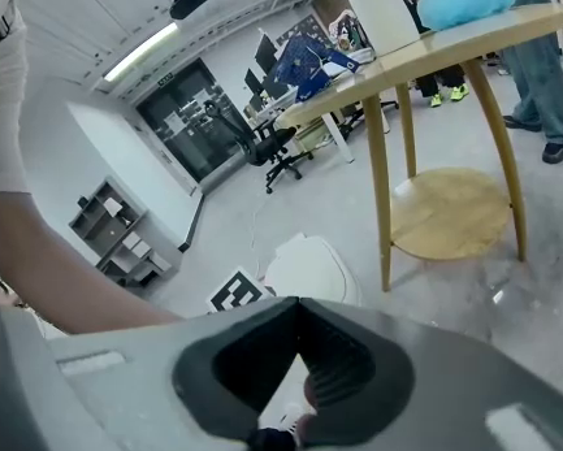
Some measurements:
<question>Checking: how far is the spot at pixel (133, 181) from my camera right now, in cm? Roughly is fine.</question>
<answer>about 203 cm</answer>
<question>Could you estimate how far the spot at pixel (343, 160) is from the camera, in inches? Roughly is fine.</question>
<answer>about 63 in</answer>
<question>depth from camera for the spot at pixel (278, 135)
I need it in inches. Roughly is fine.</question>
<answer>about 70 in</answer>
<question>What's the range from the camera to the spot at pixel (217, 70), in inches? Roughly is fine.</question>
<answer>about 128 in</answer>
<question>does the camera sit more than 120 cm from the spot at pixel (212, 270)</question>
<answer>yes</answer>
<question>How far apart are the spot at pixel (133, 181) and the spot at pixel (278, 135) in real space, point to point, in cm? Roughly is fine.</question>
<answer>about 181 cm</answer>
